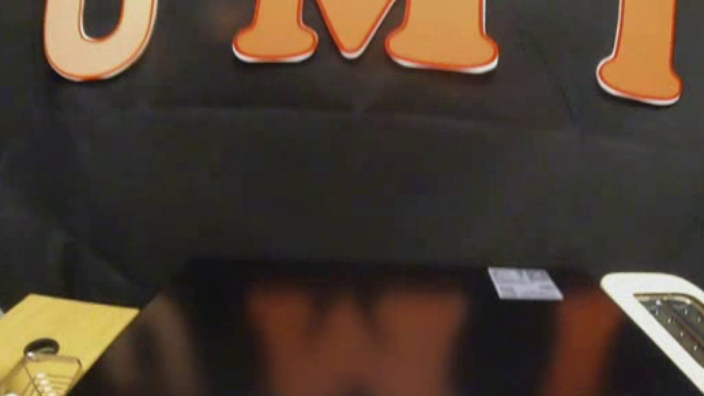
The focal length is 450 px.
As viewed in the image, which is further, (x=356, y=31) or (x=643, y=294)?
(x=356, y=31)

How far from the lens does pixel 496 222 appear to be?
0.589 metres

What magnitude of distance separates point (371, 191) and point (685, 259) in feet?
1.749

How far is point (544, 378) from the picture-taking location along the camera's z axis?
0.566 feet

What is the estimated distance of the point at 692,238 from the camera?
0.571 meters

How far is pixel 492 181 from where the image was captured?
22.69 inches

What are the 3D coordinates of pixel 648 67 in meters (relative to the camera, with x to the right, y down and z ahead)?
(0.420, -0.233, 0.518)

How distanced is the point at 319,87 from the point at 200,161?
205mm

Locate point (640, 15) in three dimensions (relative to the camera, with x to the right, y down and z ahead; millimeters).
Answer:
(406, -323, 499)

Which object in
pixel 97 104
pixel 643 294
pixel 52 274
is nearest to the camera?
pixel 643 294

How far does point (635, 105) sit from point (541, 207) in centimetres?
22.7

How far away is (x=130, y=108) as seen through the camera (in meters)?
0.606

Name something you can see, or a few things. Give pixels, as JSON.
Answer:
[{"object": "black toaster oven", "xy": [373, 350]}]

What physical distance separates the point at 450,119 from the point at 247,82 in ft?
0.896

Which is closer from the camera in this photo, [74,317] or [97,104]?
[74,317]

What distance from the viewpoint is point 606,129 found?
1.793ft

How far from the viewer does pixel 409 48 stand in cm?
53.9

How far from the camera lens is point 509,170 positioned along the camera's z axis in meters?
0.571
